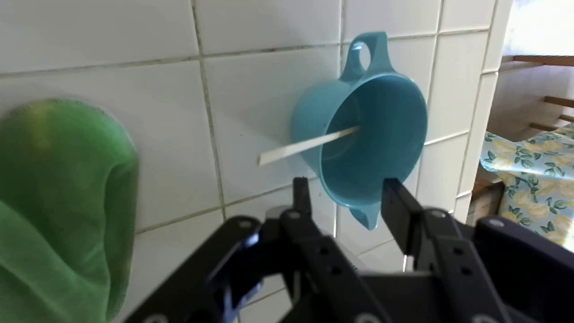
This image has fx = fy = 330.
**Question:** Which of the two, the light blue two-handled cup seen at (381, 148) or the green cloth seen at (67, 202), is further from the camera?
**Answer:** The light blue two-handled cup.

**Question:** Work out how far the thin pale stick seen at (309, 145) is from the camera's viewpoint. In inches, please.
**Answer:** Around 8.2 inches.

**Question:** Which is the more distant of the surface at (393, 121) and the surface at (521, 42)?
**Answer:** The surface at (521, 42).

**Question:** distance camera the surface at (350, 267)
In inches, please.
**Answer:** Around 3.5 inches.

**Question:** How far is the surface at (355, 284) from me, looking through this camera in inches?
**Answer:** Around 3.2 inches.

